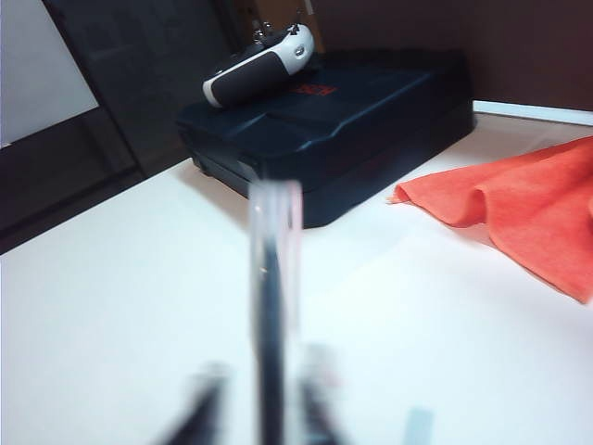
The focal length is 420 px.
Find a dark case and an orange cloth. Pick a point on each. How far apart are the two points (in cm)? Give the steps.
Dark case: pixel (343, 115), depth ≈ 42.6 cm
Orange cloth: pixel (528, 204), depth ≈ 33.5 cm
Offset across the image ≈ 16.6 cm
Depth offset = 42.6 − 33.5 = 9.1 cm
Total distance = √(offset across the image² + depth offset²) = √(16.6² + 9.1²) = 18.9 cm
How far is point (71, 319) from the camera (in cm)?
44.2
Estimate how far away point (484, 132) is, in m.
0.497
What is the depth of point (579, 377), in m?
0.230
